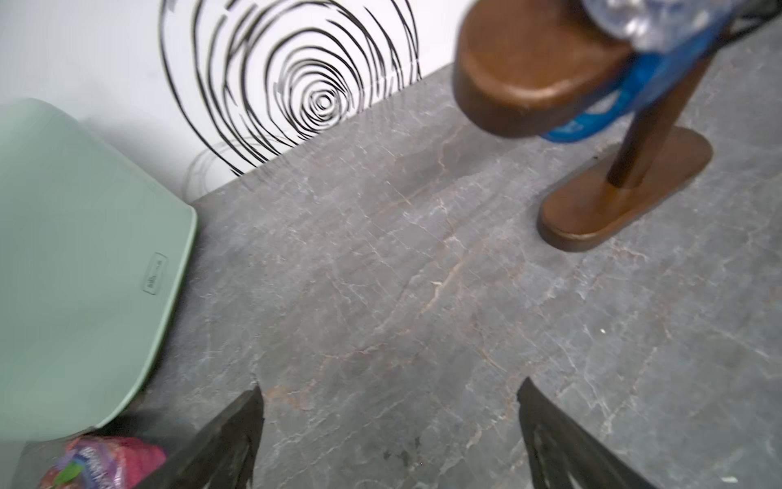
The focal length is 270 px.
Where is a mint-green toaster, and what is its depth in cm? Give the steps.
Location: (84, 262)
Endpoints: (98, 137), (98, 428)
Size in the image = 428 - 137 = 291 px
Physical size ≈ 23.4 cm
Distance from the camera = focal length * physical size / size in the image = 270 * 23.4 / 291 = 21.7 cm
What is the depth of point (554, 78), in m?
0.08
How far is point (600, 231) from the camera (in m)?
0.18
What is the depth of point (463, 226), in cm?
23.4
